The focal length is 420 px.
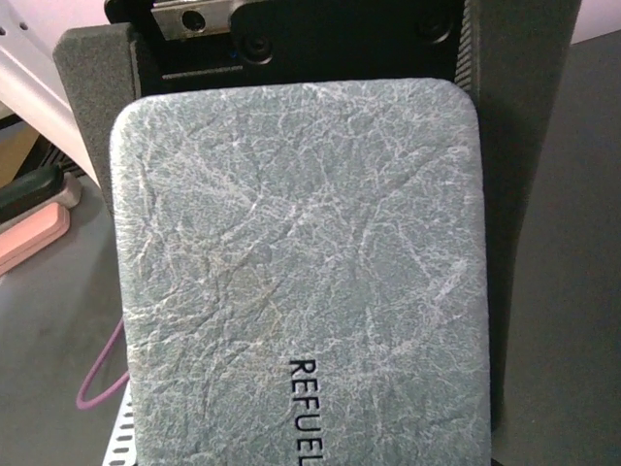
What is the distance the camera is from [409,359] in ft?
0.224

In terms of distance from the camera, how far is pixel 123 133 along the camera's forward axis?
2.64 inches

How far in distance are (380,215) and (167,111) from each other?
0.040 m

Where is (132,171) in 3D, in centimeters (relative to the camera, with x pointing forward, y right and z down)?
(6.7, -2.8, -1.0)

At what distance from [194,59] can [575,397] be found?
1.092ft

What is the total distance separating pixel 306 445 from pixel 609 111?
0.523m

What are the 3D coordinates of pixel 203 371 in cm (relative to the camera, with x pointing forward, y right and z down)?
(6.6, -1.7, 2.2)

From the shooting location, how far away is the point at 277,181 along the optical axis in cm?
7.1

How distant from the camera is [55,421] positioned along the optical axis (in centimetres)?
45.2

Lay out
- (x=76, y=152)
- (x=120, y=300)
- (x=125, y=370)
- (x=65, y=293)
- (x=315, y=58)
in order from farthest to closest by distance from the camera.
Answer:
(x=65, y=293), (x=120, y=300), (x=125, y=370), (x=76, y=152), (x=315, y=58)

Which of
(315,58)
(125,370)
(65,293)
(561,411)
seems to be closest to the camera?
(315,58)

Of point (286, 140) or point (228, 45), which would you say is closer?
point (286, 140)

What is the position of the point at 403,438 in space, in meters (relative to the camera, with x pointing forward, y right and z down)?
(0.068, 0.015, 0.034)

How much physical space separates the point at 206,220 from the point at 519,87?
63mm

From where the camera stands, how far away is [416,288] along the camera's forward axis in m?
0.069

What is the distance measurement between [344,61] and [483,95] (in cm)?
2.8

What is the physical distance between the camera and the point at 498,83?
0.258ft

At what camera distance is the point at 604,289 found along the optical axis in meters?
0.333

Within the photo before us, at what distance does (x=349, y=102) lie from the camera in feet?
0.233

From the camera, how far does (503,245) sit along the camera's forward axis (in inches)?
3.51

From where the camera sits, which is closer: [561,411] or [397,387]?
[397,387]

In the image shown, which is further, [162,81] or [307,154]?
[162,81]
